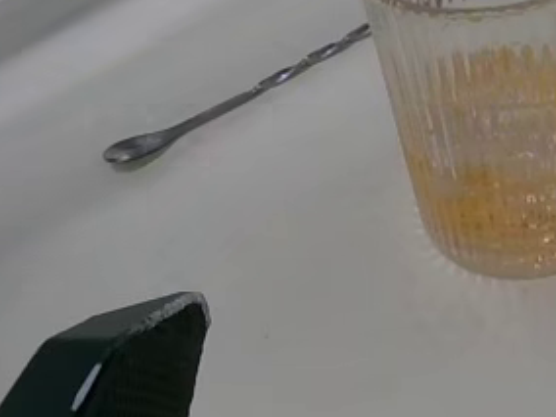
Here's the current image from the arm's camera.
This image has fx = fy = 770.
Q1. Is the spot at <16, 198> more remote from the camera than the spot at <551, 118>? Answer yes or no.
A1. Yes

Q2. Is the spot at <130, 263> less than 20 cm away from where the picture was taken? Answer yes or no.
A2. No

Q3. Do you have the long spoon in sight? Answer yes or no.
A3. Yes

